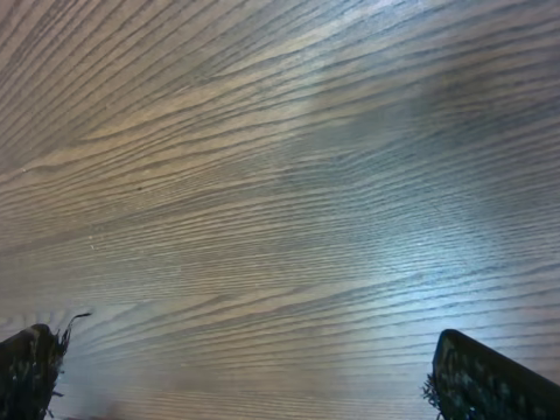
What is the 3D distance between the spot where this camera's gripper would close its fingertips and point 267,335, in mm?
243

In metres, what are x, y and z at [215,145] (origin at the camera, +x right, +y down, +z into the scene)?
(-0.045, -0.045, 0.259)

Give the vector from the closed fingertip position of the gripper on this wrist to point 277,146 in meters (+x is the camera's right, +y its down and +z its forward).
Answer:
(0.005, -0.075, 0.150)

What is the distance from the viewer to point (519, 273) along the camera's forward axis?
0.232 metres

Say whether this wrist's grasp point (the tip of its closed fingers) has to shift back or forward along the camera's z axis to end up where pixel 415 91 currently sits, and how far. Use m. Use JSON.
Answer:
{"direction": "forward", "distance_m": 0.111}

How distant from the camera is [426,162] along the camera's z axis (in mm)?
221

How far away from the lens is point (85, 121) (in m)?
0.287

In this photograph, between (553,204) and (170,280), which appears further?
(170,280)

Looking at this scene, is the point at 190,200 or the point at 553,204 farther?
the point at 190,200

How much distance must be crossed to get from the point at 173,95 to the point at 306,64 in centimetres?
9.5

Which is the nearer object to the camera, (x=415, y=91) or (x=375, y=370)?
(x=415, y=91)

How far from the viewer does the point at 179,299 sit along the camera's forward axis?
0.345 m

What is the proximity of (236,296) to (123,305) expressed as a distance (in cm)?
14.0

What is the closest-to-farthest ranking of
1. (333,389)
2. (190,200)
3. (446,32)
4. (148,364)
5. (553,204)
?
(446,32) → (553,204) → (190,200) → (333,389) → (148,364)

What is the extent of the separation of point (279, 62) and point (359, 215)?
107 millimetres

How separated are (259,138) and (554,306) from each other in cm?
20.4

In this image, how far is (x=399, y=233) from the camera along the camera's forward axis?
24.5 centimetres

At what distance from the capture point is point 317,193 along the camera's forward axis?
251mm

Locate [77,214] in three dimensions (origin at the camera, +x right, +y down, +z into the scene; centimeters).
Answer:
(-18.9, 0.4, 34.0)

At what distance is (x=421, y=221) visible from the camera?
0.237 metres

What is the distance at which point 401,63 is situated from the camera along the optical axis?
202mm

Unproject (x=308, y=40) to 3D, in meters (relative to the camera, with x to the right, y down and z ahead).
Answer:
(0.015, -0.094, 0.211)

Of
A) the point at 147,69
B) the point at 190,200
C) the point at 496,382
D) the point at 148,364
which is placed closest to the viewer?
the point at 496,382

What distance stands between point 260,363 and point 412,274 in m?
0.169

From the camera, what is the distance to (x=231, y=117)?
0.246 metres

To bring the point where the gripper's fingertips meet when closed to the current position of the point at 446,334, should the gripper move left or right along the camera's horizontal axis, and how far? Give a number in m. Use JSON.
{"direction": "right", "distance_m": 0.047}

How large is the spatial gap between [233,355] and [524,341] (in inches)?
9.05
